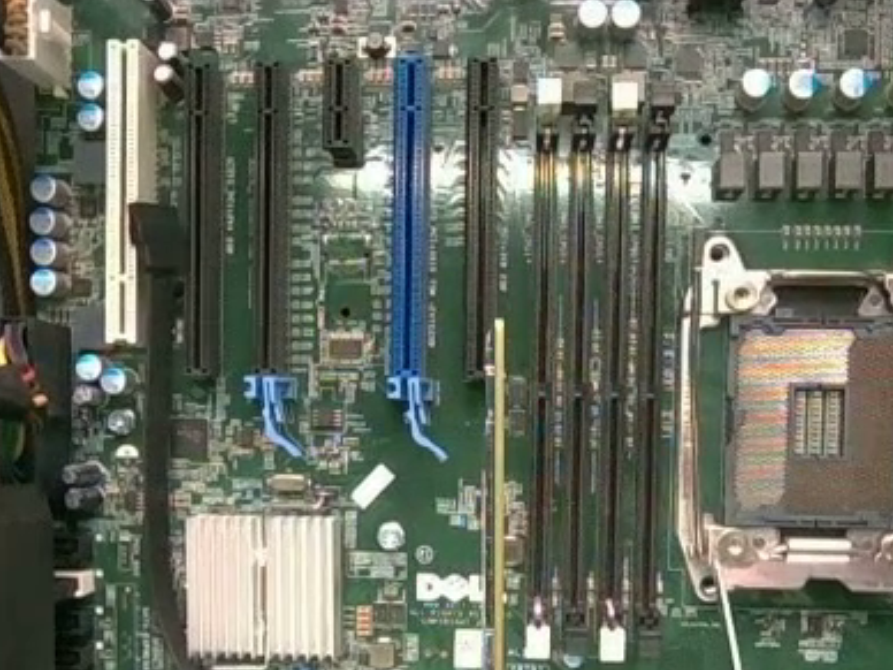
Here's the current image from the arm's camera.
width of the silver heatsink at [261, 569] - 45 mm
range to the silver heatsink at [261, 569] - 264 mm
